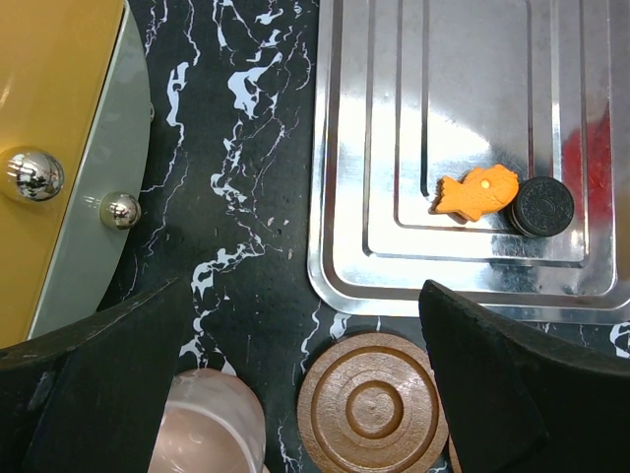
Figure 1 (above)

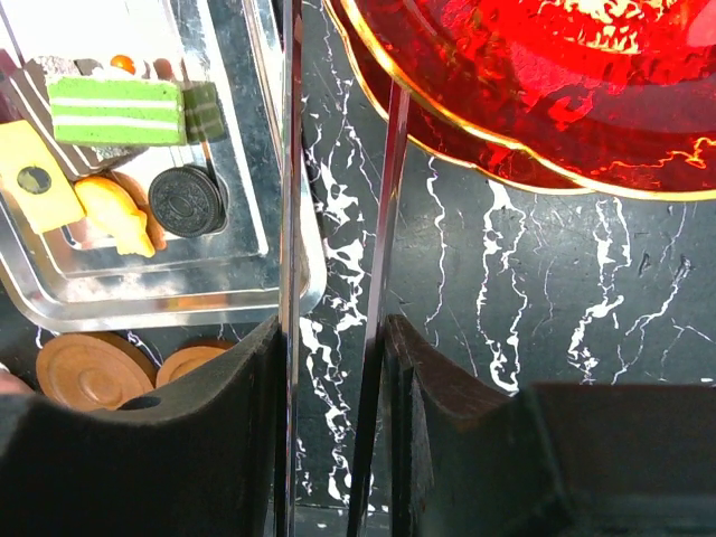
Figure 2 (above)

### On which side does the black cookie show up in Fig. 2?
Left

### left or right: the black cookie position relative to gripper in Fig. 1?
Right

